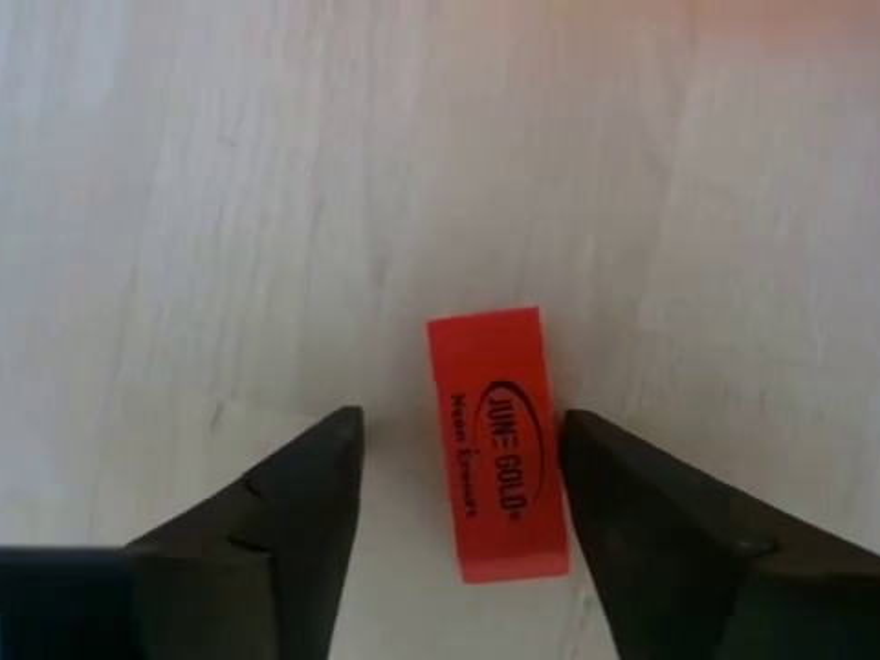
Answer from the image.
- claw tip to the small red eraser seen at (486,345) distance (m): 0.022
